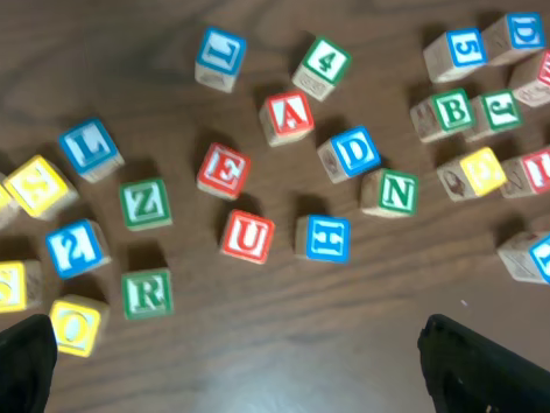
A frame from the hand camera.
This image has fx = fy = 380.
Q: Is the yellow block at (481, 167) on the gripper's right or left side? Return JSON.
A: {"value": "right"}
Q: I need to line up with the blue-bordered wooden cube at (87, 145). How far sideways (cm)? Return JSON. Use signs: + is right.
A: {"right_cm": -9.8}
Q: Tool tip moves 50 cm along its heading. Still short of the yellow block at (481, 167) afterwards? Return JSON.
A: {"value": false}
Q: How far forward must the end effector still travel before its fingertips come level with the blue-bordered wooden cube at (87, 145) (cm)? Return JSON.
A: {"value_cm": 17.4}
